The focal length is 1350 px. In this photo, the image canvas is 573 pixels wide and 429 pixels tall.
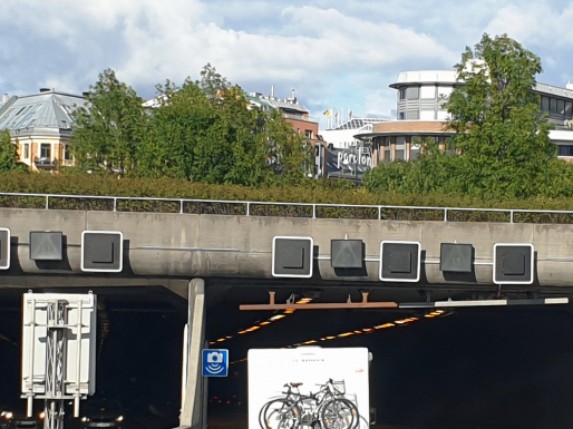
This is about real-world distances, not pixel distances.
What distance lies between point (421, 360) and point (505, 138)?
1360 centimetres

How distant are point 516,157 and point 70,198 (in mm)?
39691

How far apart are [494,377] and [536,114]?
1998cm

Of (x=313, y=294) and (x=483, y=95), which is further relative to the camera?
(x=483, y=95)

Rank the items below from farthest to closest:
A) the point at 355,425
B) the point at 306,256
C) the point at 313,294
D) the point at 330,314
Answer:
1. the point at 330,314
2. the point at 313,294
3. the point at 306,256
4. the point at 355,425

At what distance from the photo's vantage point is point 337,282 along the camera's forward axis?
42.3m

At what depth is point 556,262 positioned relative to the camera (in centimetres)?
4124

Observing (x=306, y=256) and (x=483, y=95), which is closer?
(x=306, y=256)

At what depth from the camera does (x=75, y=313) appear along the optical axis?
2397 centimetres

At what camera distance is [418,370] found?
77.9 metres

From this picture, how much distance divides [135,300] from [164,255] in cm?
1196

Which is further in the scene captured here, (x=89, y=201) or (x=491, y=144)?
(x=491, y=144)

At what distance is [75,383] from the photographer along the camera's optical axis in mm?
23702

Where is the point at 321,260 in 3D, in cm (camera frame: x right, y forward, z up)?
(107, 4116, -140)

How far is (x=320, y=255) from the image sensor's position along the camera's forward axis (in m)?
41.1

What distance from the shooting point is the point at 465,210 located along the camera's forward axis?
43280 mm

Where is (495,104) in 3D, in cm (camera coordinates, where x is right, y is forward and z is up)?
(1219, 7858, 643)

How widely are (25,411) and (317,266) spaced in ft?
54.2

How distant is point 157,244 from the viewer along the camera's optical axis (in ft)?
134

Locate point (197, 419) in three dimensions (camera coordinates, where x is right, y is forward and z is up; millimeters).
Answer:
(-2459, 37494, -5699)

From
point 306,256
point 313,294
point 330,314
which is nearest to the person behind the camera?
point 306,256

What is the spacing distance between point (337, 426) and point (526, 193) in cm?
5325

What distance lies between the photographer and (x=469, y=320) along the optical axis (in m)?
61.9
